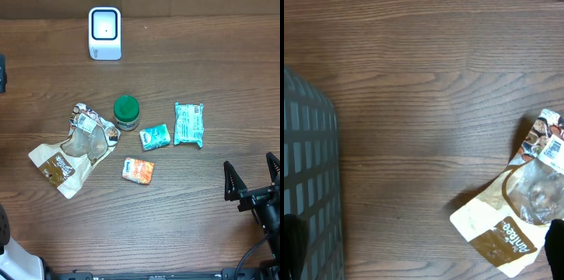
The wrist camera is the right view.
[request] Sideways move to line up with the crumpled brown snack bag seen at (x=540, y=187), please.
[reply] 16.2 centimeters right
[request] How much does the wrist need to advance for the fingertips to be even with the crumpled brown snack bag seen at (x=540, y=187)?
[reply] roughly 21.7 centimeters
